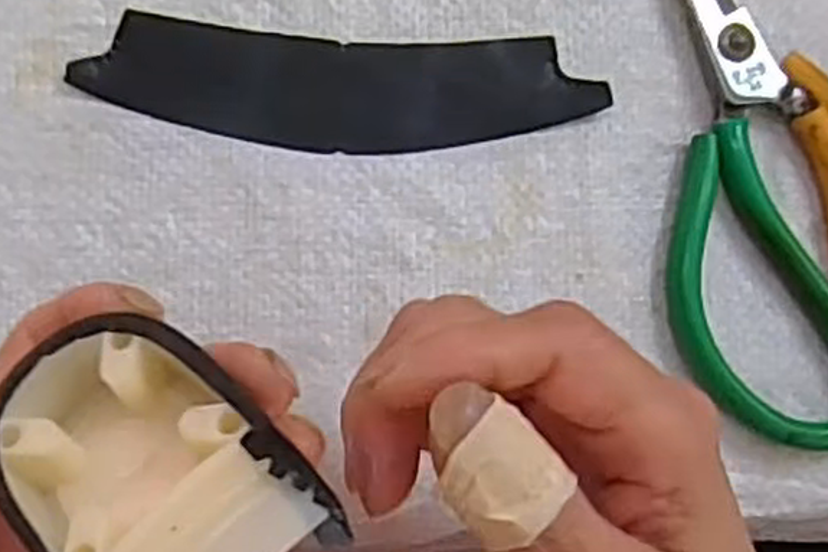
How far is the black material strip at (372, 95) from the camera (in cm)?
30.3
